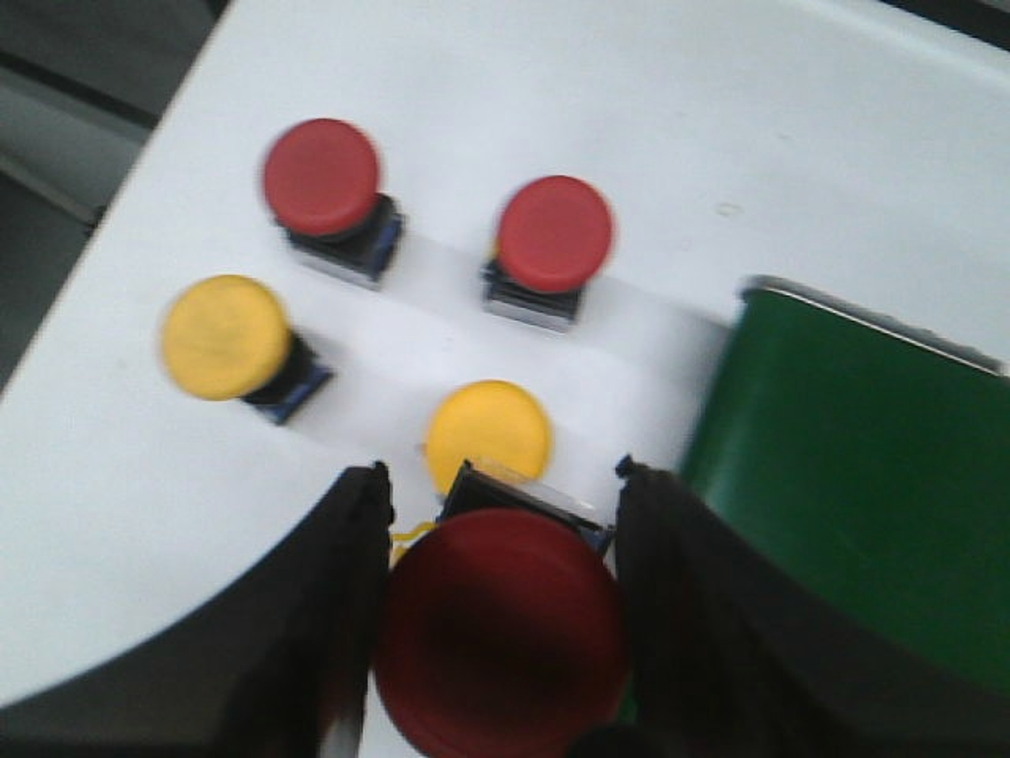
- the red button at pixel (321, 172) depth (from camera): 24.2 centimeters
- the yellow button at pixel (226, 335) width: 3.6 centimeters
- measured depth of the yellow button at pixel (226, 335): 23.1 centimeters
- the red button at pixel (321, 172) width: 3.5 centimeters
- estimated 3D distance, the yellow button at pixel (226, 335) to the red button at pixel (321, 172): 5.8 centimeters
